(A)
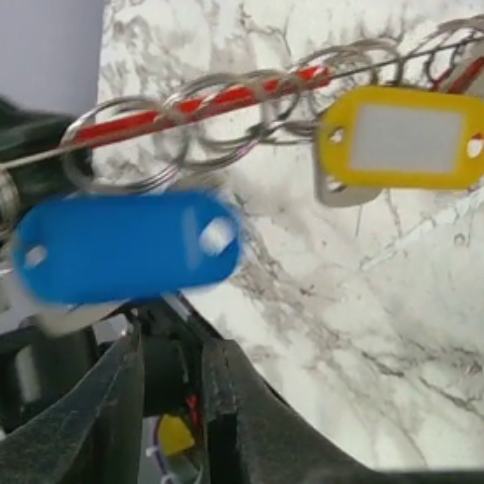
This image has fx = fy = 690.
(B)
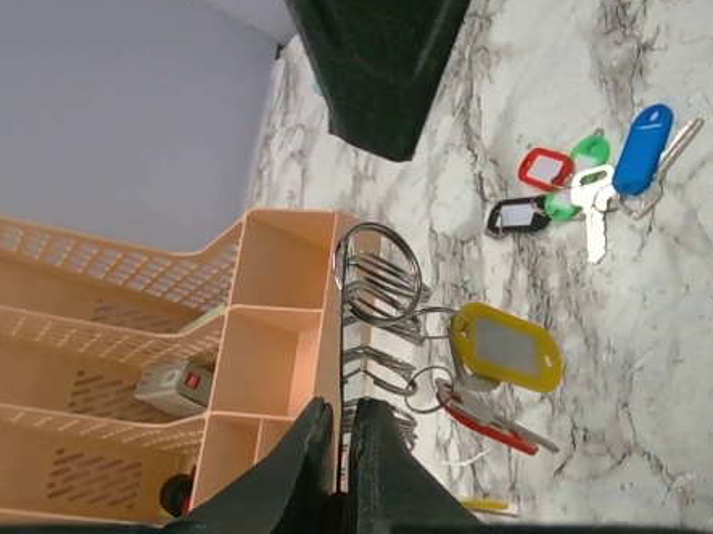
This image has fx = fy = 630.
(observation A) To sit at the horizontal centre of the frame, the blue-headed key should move right.
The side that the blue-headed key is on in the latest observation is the right.
